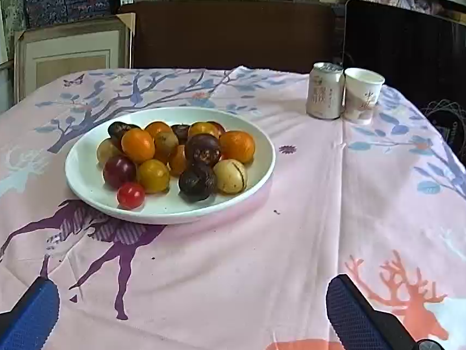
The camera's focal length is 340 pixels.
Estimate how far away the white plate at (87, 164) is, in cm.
40.5
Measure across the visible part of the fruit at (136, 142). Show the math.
Actual size ~ 4.1 cm
Opposite edges: (130, 129), (145, 160)
Size in pixels = sqrt((145 - 130)**2 + (160 - 129)**2) = 34 px
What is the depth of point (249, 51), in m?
1.25
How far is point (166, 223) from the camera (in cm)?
32.1
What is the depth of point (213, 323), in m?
0.25
